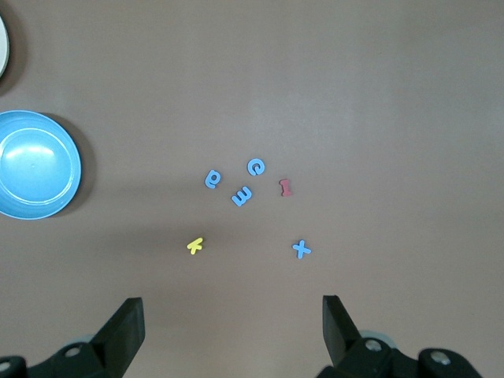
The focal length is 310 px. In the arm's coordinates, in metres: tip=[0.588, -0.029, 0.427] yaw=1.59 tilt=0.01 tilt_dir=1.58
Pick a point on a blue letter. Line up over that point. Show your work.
Blue letter: at (242, 198)
Going straight down, the gripper lands at: (243, 195)
Gap right in the picture: about -0.003 m
Gap up in the picture: about -0.006 m
Picture right, in the arm's axes = (cos(yaw), sin(yaw)) = (cos(1.59), sin(1.59)) = (-0.019, 1.000)
Picture up, in the arm's axes = (-sin(yaw), cos(yaw)) = (-1.000, -0.019)
Move = gap right * picture right + gap up * picture up = -0.003 * (-0.019, 1.000) + (-0.006) * (-1.000, -0.019) = (0.006, -0.003) m
New position = tip + move = (0.588, -0.029) + (0.006, -0.003) = (0.594, -0.032) m
Distance to move = sqrt(0.006^2 + (-0.003)^2) = 0.007 m
Lined up before the move (within 0.02 m)? 0.007 < 0.02, so yes
